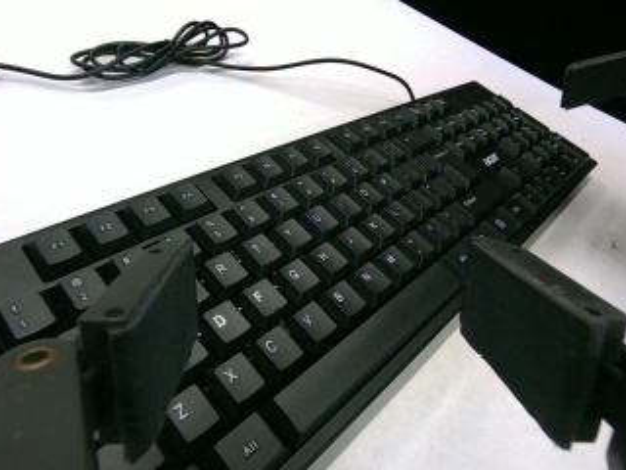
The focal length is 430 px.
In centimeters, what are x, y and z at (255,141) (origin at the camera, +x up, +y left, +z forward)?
(5.9, 3.7, 27.0)

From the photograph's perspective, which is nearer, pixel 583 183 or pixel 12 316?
pixel 12 316

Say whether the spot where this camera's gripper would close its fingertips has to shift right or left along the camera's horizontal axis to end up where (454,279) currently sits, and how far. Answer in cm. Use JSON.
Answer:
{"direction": "right", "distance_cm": 6.3}

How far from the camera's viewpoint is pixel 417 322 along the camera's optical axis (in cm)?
18.3

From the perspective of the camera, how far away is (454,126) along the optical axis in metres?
0.314

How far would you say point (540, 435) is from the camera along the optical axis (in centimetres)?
18.3

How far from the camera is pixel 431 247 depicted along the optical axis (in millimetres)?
214

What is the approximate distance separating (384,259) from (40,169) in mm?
173

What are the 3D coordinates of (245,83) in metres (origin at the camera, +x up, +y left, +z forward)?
(0.114, 0.051, 0.318)

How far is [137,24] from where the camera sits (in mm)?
335

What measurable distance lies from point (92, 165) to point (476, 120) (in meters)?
0.271

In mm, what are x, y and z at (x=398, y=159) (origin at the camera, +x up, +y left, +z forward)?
(46, -52, 262)

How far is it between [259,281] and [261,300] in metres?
0.013

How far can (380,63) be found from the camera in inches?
16.08

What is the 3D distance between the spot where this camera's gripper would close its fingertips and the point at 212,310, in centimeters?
6.2

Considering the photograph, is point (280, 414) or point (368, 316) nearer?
point (280, 414)

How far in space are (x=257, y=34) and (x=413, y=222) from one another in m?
0.254

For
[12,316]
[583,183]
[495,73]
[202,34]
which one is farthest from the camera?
[495,73]

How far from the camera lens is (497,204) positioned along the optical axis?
26.8 cm

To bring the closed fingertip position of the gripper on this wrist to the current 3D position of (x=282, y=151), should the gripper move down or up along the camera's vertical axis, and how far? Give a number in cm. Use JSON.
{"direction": "up", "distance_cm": 5.3}

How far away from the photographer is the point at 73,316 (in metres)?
0.140

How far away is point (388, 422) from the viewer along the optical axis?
16.7 cm

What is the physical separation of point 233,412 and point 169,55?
25.1 centimetres

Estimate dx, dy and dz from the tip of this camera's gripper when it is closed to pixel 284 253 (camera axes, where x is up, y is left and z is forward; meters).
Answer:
(-0.001, 0.018, 0.074)

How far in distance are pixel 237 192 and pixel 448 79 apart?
1.042ft

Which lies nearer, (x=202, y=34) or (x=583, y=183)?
(x=202, y=34)

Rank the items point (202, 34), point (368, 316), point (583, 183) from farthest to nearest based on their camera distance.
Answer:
point (583, 183) → point (202, 34) → point (368, 316)
